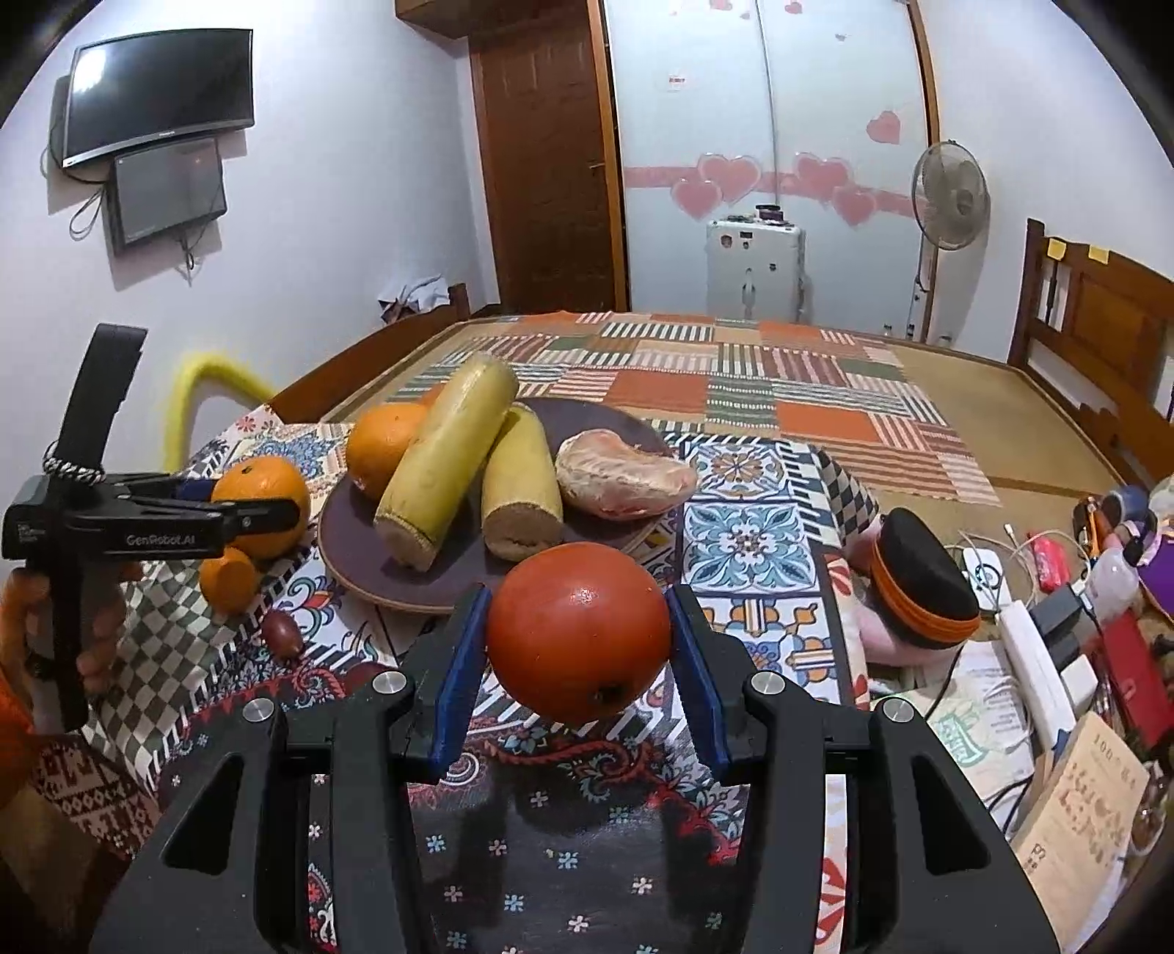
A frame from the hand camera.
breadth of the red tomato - 4.4 centimetres
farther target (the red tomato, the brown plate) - The brown plate
